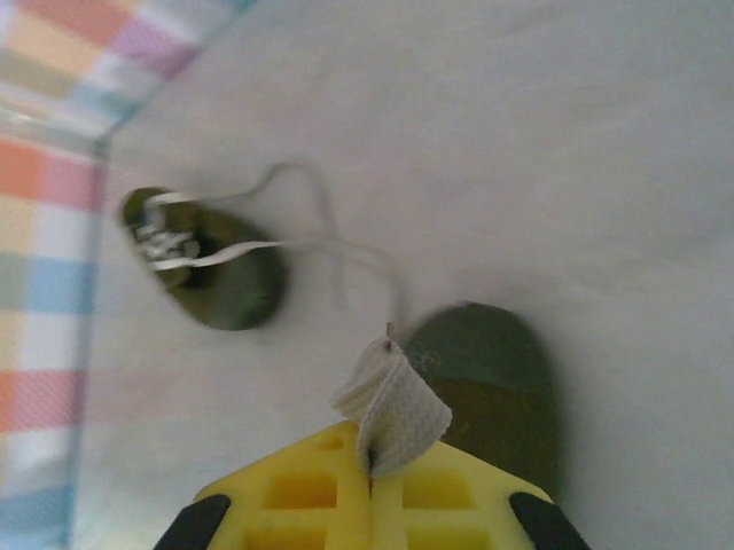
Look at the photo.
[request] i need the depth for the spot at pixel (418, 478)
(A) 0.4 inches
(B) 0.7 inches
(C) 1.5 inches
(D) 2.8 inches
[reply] (D) 2.8 inches
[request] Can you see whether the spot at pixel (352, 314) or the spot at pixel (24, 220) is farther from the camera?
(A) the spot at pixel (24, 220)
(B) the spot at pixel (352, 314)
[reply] (A) the spot at pixel (24, 220)
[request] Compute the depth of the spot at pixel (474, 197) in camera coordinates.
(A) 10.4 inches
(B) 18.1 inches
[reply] (A) 10.4 inches
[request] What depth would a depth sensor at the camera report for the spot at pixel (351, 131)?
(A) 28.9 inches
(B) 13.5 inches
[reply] (B) 13.5 inches
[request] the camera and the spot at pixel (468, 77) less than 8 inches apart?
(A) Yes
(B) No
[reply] (B) No
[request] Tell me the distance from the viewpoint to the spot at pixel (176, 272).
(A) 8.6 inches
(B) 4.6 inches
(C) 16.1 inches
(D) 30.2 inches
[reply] (C) 16.1 inches
